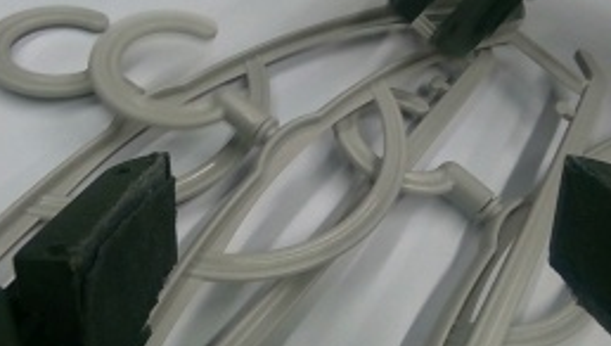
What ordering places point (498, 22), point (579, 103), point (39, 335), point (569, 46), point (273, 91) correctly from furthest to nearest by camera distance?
point (569, 46), point (579, 103), point (273, 91), point (498, 22), point (39, 335)

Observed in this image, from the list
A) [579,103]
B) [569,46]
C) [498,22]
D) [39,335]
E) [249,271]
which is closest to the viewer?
[39,335]

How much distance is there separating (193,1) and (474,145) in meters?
0.170

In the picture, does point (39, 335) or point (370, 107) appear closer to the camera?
point (39, 335)

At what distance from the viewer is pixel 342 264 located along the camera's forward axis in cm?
20.1

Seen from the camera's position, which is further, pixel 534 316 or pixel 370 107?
pixel 370 107

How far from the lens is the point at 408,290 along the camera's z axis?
7.84 inches

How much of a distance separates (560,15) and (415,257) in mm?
234

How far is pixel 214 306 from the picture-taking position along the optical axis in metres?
0.182

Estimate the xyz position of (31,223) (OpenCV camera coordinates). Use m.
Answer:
(-0.097, 0.018, 0.185)

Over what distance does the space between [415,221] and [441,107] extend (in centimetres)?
6.7

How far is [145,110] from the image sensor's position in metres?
0.220

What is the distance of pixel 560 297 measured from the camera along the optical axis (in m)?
0.209

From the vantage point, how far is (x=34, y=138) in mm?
211

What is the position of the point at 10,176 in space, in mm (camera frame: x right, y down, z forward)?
(-113, 1, 199)

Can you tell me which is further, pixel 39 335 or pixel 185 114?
pixel 185 114

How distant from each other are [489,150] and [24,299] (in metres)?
0.225

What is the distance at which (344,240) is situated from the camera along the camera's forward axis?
0.203m

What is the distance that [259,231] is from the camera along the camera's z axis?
8.00 inches

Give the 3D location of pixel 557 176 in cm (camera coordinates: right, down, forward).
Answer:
(12.1, 0.2, 24.2)

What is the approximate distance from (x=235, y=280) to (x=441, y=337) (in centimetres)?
7.7

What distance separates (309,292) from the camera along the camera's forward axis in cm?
19.2

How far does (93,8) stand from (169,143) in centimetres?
9.9
